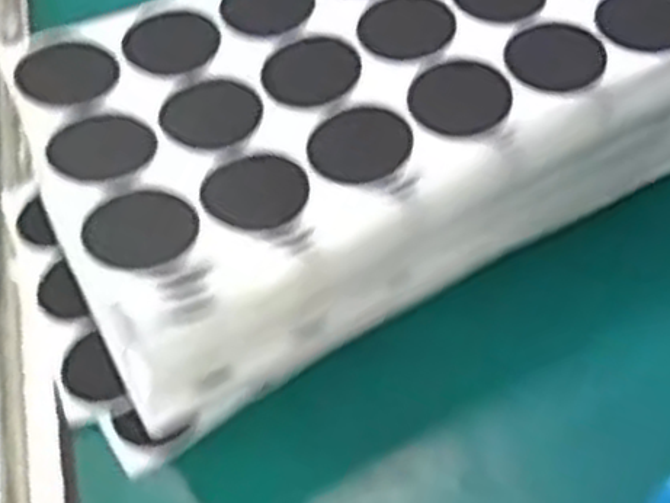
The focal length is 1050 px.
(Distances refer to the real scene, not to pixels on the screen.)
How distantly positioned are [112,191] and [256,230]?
0.157 ft

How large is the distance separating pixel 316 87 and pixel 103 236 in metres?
0.09

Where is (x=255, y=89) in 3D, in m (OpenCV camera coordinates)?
(-0.027, -0.056, 0.359)

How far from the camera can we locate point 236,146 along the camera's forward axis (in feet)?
1.13

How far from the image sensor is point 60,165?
340 millimetres

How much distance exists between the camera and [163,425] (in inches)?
14.87

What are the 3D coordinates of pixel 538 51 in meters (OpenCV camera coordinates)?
(0.070, -0.069, 0.353)

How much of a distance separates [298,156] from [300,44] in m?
0.05

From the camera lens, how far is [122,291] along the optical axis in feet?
1.03

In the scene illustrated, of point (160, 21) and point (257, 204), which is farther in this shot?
point (160, 21)

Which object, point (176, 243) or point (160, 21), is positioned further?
point (160, 21)

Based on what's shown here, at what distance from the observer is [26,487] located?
15.59 inches

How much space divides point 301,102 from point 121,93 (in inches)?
2.41

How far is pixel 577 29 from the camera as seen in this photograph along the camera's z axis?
0.36 m

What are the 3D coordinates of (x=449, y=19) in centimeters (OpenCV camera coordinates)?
(4.0, -8.2, 36.4)

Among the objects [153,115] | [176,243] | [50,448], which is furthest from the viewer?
[50,448]

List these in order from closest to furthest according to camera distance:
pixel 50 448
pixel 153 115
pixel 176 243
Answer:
1. pixel 176 243
2. pixel 153 115
3. pixel 50 448

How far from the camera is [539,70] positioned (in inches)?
13.66

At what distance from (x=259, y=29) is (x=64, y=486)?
0.18 m

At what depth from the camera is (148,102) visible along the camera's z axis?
357mm

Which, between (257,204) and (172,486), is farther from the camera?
(172,486)

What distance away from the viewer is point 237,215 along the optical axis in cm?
32.7
